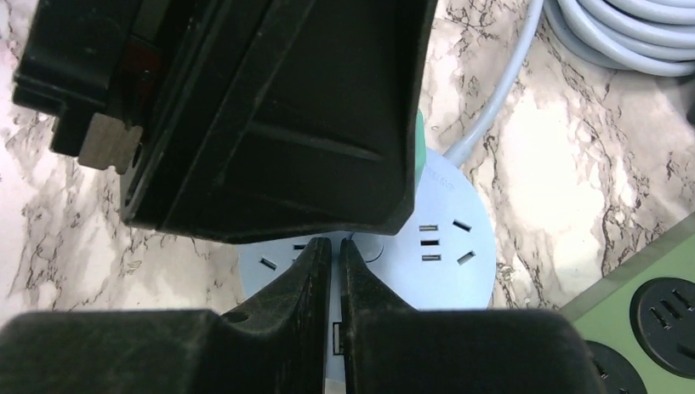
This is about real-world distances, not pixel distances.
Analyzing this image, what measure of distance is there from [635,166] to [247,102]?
21.8 cm

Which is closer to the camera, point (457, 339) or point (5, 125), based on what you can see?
point (457, 339)

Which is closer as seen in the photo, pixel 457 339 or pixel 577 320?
pixel 457 339

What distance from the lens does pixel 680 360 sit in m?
0.13

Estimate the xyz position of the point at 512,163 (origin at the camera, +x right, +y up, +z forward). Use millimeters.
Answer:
(88, 18, 197)

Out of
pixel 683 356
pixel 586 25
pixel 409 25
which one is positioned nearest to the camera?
pixel 409 25

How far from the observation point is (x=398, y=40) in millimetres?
78

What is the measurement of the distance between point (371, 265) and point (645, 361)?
10.8 cm

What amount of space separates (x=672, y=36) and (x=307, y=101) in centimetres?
21.8

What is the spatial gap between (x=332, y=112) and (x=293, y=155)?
0.01 meters

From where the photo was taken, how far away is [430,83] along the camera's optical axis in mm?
216

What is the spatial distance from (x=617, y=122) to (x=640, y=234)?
0.06 m

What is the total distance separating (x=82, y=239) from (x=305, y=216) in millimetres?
164

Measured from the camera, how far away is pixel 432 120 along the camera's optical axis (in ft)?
0.68

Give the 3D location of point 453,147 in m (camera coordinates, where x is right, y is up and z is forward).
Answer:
(0.056, 0.026, 0.195)

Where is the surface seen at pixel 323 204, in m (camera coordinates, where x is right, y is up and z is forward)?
(-0.006, -0.002, 0.093)

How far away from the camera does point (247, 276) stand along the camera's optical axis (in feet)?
0.51

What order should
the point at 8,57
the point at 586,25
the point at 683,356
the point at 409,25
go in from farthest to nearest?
1. the point at 8,57
2. the point at 586,25
3. the point at 683,356
4. the point at 409,25

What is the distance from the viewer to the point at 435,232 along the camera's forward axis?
0.15 m

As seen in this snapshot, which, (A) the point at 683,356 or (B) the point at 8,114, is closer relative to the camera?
(A) the point at 683,356

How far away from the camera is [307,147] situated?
8.2cm

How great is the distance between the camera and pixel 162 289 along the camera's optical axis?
18.0 centimetres

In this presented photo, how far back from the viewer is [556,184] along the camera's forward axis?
0.19 metres
